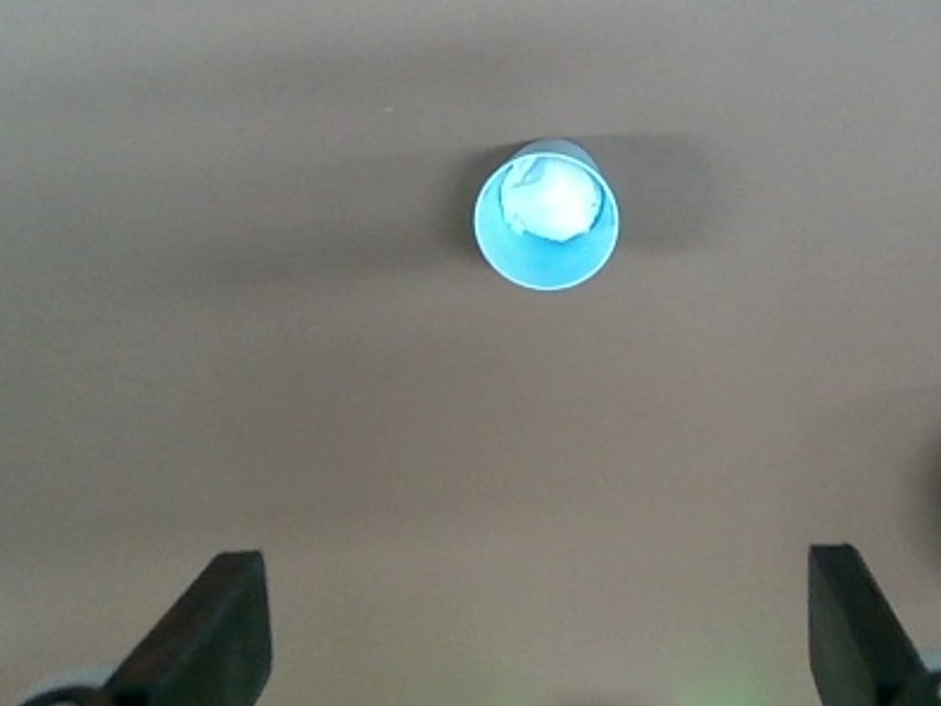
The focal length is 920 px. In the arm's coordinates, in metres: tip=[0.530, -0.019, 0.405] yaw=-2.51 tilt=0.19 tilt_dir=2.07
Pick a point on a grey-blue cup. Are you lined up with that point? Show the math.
Grey-blue cup: at (545, 219)
Spot straight below the gripper: (593, 121)
Error right in the picture ~ -0.029 m
Error up in the picture ~ -0.055 m
Picture right, in the arm's axes = (cos(yaw), sin(yaw)) = (cos(-2.51), sin(-2.51)) = (-0.807, -0.590)
Picture up, in the arm's axes = (-sin(yaw), cos(yaw)) = (0.590, -0.807)
Move = error right * picture right + error up * picture up = -0.029 * (-0.807, -0.590) + (-0.055) * (0.590, -0.807) = (-0.009, 0.061) m
Goal = tip + move = (0.530, -0.019) + (-0.009, 0.061) = (0.521, 0.042) m
Distance to move = sqrt((-0.009)**2 + 0.061**2) = 0.062 m
Lined up (within 0.02 m)? 0.062 >= 0.02, so no
